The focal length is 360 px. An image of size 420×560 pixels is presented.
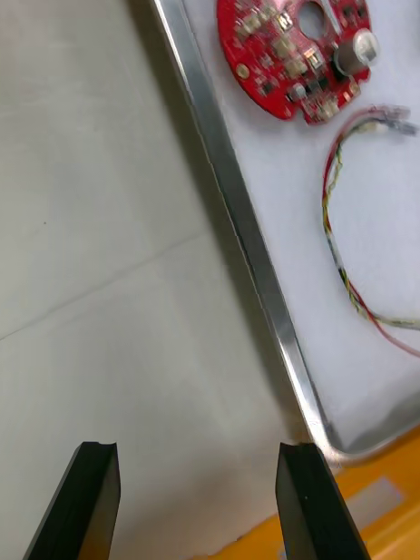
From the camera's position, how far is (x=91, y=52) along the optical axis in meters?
0.171

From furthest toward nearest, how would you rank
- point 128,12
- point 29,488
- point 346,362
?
point 346,362, point 29,488, point 128,12

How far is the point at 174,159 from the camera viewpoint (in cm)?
19.3

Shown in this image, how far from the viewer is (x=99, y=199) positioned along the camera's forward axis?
186 millimetres

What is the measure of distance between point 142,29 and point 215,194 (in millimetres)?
89

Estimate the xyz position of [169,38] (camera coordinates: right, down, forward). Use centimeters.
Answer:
(-2.0, -12.1, 17.7)

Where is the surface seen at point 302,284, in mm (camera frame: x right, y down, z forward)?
(59, 3, 231)

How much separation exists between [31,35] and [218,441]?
25.1cm

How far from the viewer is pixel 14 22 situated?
6.30 inches

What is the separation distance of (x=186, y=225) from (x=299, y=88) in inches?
3.86

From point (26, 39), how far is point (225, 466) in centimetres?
27.2

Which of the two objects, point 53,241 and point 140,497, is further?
point 140,497

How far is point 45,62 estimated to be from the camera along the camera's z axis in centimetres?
16.7

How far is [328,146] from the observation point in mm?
216

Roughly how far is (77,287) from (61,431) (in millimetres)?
85

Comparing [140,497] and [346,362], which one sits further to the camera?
[346,362]

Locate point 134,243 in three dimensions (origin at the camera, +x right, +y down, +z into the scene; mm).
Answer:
(-41, -20, 196)

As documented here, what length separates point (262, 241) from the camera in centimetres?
20.7

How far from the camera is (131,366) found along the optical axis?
206 mm

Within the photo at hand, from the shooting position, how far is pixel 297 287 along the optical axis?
9.05 inches

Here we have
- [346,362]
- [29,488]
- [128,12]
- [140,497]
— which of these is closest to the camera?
[128,12]

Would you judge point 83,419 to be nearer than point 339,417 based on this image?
Yes

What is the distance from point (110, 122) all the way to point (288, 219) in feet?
0.375
